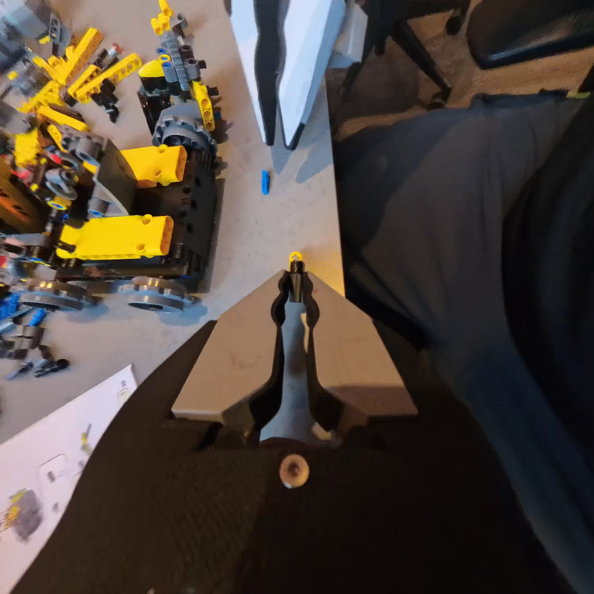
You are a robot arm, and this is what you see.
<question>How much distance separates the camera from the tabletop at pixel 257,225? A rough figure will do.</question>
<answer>17 centimeters.</answer>
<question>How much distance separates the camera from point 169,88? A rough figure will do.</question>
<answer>17 centimeters.</answer>
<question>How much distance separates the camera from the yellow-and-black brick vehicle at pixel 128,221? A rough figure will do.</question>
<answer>14 centimeters.</answer>
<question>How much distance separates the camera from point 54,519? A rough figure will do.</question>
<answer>15 centimeters.</answer>
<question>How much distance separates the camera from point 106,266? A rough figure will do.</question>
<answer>16 centimeters.</answer>
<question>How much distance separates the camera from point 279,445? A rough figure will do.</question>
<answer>14 centimeters.</answer>
